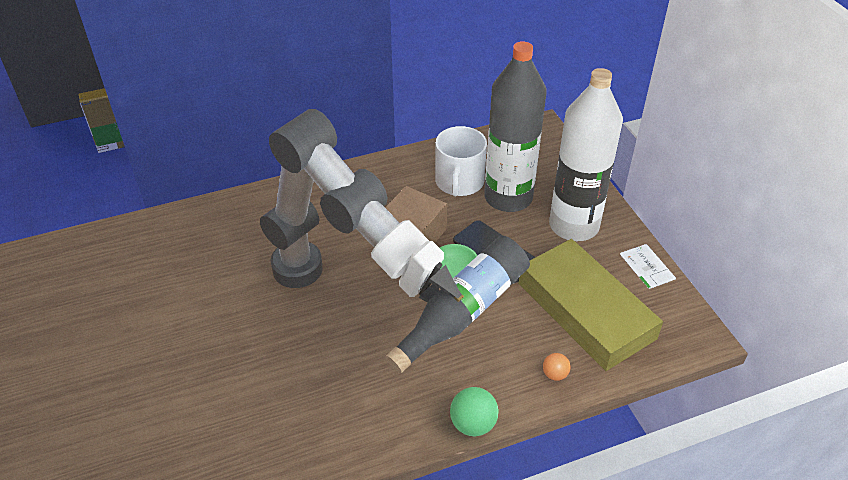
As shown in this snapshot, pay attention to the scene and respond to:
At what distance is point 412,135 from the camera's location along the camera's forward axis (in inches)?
120.29

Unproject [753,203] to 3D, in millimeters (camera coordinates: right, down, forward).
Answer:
(605, -67, 1517)

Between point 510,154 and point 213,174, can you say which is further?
point 213,174

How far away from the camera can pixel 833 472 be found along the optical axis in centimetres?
80.0

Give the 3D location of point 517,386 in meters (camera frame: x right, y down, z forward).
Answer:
(0.137, 0.215, 1.209)

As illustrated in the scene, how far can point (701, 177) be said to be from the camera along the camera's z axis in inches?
64.96

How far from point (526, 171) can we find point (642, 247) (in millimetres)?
235

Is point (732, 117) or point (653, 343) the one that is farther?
point (732, 117)

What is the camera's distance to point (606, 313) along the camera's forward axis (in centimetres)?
124.4

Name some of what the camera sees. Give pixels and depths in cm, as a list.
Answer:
- mug (460, 170): 144.7 cm
- box (590, 304): 125.6 cm

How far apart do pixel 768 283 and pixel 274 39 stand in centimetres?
148.0

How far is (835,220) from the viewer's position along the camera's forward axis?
1332 millimetres

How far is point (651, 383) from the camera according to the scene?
1.212 metres

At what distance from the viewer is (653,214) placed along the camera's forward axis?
6.109 feet

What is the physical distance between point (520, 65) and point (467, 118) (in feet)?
6.105

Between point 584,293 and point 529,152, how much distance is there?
10.18 inches

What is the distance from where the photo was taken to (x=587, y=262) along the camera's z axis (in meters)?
1.316

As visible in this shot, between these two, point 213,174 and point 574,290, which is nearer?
point 574,290
